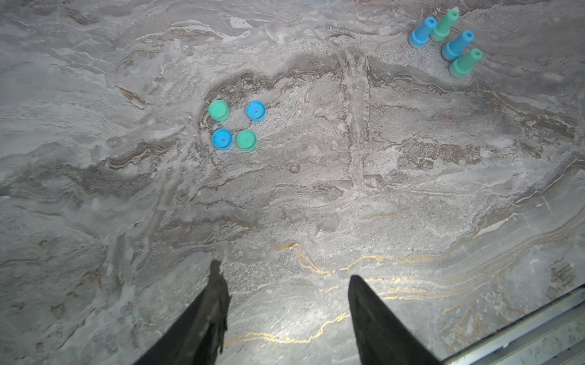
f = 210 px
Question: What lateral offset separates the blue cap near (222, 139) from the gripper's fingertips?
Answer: Left: 85mm.

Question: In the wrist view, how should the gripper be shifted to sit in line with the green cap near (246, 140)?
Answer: Left: 54mm, up: 1mm.

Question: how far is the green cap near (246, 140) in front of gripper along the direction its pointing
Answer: 194mm.

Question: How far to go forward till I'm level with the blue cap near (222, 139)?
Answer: 194mm.

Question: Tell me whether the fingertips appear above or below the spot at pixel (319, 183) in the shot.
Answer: Below.

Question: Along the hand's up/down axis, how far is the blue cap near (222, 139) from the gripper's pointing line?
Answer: Up: 3mm.

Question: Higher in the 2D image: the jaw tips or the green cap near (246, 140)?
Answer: The green cap near (246, 140).

